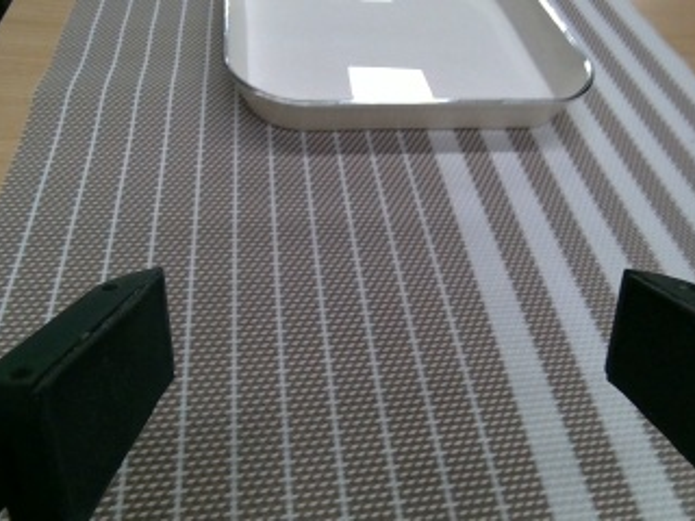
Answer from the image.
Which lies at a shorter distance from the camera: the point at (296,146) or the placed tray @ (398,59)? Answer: The point at (296,146)
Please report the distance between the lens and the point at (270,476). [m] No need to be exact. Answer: Approximately 0.11 m
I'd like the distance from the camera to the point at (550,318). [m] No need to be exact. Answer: Approximately 0.14 m
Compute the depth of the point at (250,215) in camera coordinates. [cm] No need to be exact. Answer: Approximately 16 cm
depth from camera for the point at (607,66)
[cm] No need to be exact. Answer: Approximately 23 cm
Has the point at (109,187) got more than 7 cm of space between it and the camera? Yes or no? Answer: Yes
